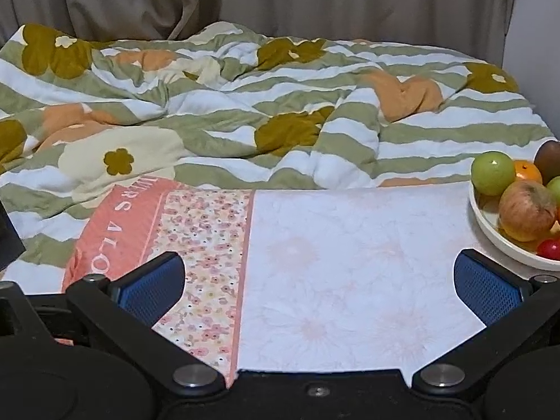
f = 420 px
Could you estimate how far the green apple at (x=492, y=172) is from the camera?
46.6 cm

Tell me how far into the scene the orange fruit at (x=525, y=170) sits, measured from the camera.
48.7 cm

